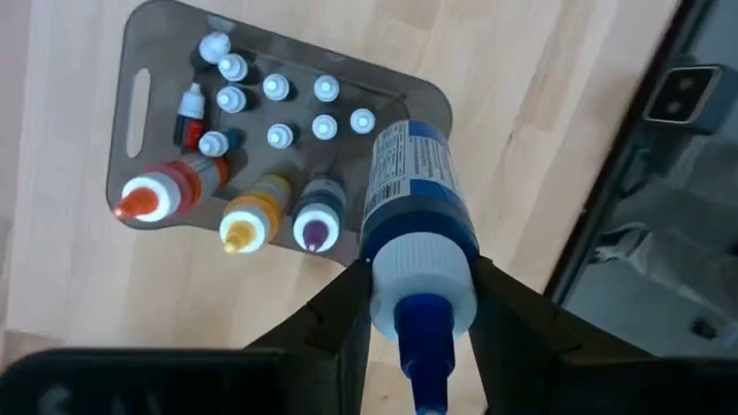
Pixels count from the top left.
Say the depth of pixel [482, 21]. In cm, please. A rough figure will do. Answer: approx. 30 centimeters
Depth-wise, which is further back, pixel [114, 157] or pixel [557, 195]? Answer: pixel [557, 195]
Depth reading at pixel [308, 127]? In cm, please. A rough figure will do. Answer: approx. 31 centimeters
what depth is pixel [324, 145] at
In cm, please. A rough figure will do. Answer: approx. 31 centimeters
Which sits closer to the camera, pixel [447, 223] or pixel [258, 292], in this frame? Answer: pixel [447, 223]
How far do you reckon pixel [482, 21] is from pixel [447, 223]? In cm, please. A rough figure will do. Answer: approx. 27 centimeters
